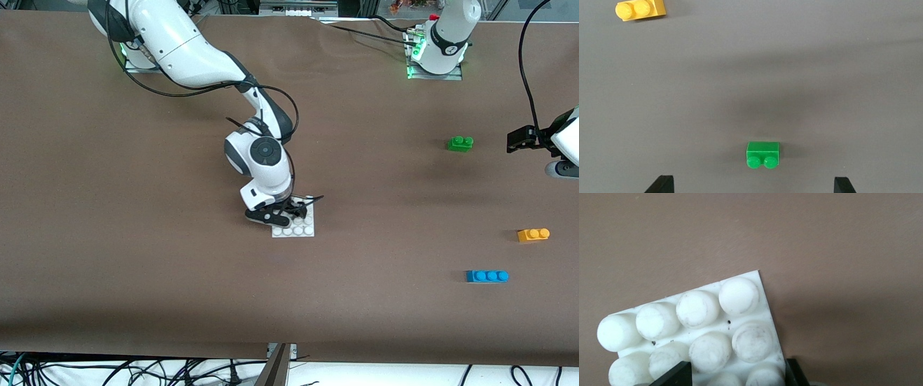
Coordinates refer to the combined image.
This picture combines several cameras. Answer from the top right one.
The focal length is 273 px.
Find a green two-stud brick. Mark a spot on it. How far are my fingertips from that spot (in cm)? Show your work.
Where the fingertips would meet: pixel (755, 183), depth ≈ 16.4 cm
Green two-stud brick: pixel (762, 156), depth ≈ 51.6 cm
Forward = object depth - fingertip depth = 51.6 - 16.4 = 35.2 cm
Right of the fingertips ≈ -0.8 cm
Down from the fingertips ≈ 8.2 cm
Total distance = sqrt(forward^2 + right^2 + down^2) = sqrt(35.2^2 + (-0.8)^2 + 8.2^2) = 36.2 cm
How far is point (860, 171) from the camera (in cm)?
57.3
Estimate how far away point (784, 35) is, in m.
0.488
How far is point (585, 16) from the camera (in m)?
0.484
